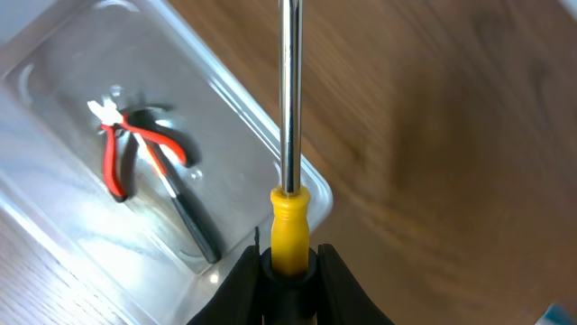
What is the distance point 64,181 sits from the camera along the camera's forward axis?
0.31 metres

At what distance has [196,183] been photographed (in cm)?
31.6

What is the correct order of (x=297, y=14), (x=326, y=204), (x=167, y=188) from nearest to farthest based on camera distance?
1. (x=297, y=14)
2. (x=167, y=188)
3. (x=326, y=204)

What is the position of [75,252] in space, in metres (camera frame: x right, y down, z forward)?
(-0.226, 0.097, 0.310)

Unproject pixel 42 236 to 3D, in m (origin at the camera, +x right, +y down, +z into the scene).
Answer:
(-0.258, 0.079, 0.307)

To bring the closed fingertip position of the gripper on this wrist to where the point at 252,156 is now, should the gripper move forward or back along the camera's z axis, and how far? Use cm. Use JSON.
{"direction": "forward", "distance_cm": 22.5}

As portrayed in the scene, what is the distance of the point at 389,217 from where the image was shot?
0.34 meters

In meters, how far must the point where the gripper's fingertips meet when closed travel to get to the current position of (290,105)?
0.05

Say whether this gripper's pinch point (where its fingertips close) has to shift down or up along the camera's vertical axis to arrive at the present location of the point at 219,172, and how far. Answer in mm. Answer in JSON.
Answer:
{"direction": "up", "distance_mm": 22}

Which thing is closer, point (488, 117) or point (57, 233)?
point (57, 233)

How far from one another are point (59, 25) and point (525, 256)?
0.59 m

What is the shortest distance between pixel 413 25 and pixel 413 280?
293 millimetres

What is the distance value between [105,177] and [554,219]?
0.51 meters

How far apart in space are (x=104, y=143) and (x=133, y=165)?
0.127 feet

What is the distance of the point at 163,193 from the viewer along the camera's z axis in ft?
1.03

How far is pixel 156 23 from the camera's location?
306mm

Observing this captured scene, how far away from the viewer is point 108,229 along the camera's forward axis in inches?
12.28

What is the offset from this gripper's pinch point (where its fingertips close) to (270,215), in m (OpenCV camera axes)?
(-0.017, 0.025, 0.230)

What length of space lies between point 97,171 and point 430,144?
1.209ft

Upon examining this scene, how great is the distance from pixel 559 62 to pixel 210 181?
42.9cm

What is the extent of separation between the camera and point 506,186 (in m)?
0.34

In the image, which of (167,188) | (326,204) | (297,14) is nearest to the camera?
(297,14)

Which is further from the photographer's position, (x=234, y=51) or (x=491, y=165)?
(x=491, y=165)

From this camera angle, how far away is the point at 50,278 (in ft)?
1.02

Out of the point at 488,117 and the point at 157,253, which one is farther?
the point at 488,117

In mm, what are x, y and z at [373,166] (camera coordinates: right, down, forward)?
(100, 6, 332)

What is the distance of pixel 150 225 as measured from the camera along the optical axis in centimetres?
31.5
